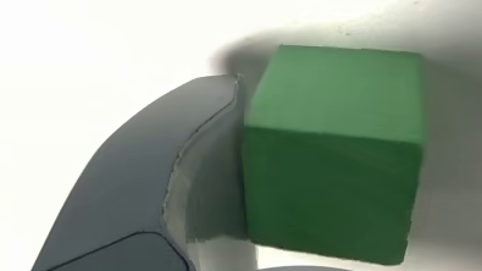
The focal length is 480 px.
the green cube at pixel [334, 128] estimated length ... 0.054 metres
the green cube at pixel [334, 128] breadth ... 0.038 metres
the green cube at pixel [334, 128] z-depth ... 0.102 metres
